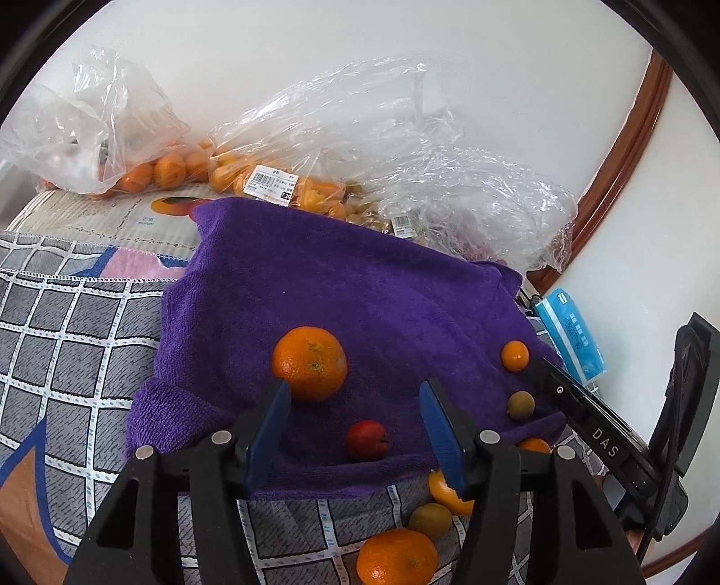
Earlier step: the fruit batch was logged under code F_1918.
> Identify the one closer to the camera: the purple towel at (341, 288) or the small red fruit at (367, 440). Answer in a sentence.
The nearer one is the small red fruit.
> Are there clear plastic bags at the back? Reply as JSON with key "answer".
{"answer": "yes"}
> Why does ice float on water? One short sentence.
Ice floats because it is less dense than liquid water.
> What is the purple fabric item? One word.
Towel
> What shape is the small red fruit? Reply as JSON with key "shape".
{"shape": "round"}
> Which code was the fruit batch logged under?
The fruit batch was logged under code F_1918.
